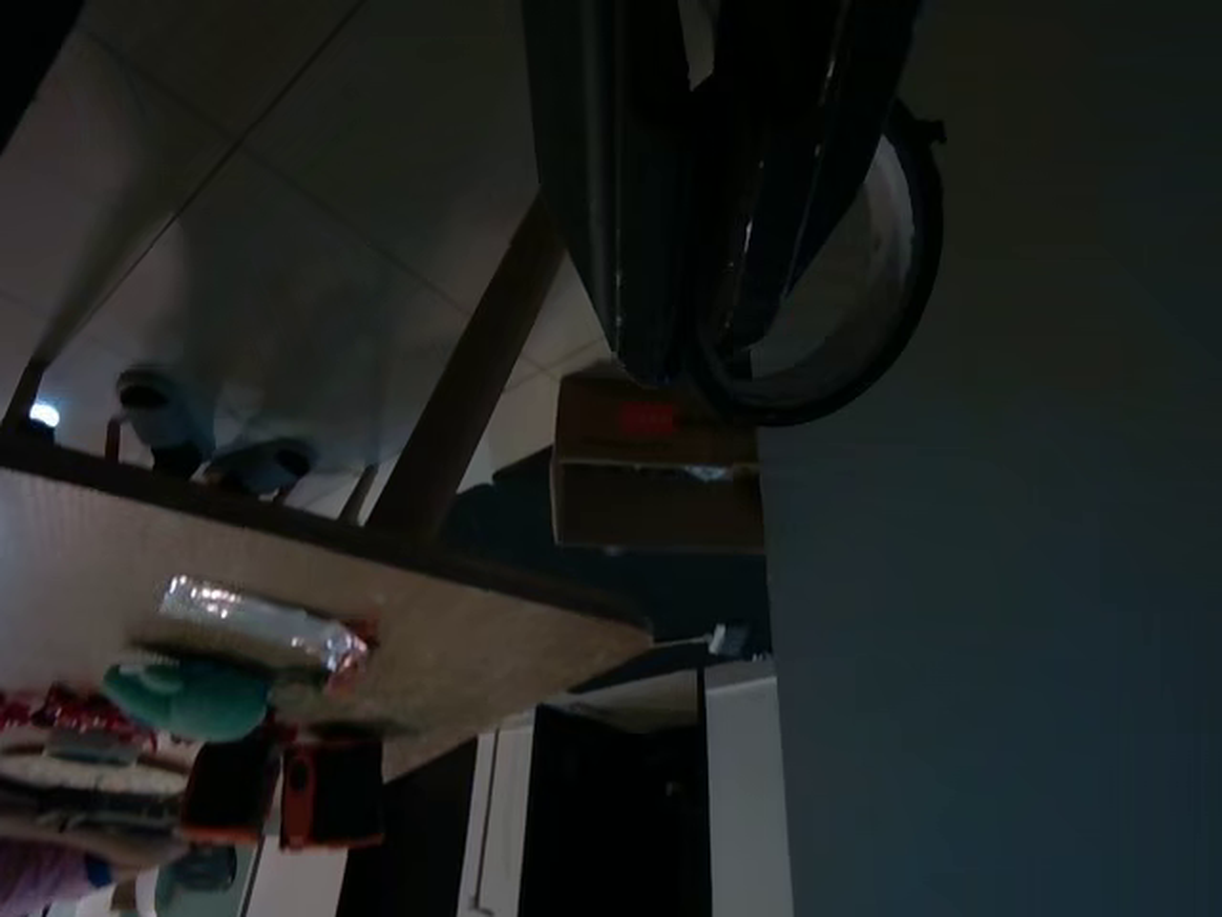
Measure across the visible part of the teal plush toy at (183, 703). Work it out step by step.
Actual size ≈ 4.7 cm
Opposite edges: (180, 736), (188, 662)
Size in pixels = √((188 − 180)² + (736 − 662)²) = 74 px
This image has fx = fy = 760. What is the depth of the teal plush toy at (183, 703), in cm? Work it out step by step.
Distance from the camera = focal length × actual size / size in pixels = 760 × 4.7 / 74 = 48.3 cm
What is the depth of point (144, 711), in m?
0.479
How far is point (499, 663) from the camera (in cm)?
51.5
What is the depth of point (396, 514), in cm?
51.6
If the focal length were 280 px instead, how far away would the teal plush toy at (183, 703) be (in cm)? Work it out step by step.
Distance from the camera = focal length × actual size / size in pixels = 280 × 4.7 / 74 = 17.8 cm
